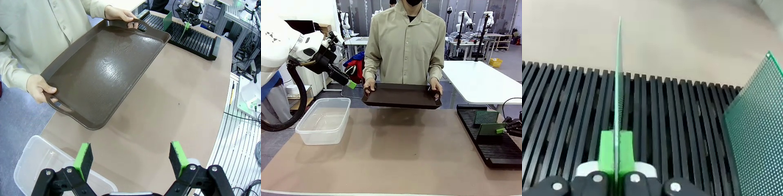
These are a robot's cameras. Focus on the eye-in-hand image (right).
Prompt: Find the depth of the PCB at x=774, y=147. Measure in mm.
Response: 167 mm

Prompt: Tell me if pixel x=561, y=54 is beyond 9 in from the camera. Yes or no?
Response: yes

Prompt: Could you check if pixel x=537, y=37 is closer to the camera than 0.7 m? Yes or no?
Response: yes

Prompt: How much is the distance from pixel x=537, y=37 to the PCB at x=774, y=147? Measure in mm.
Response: 297 mm

